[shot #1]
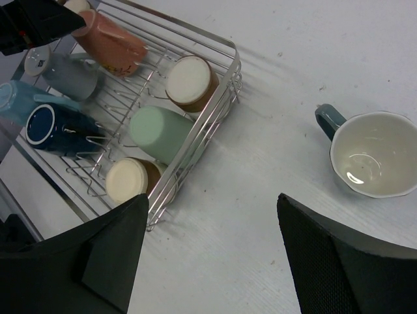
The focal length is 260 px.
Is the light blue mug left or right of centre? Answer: left
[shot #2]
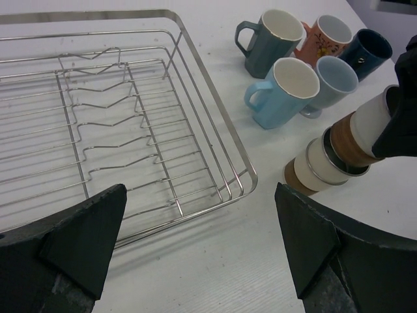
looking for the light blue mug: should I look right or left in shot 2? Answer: right
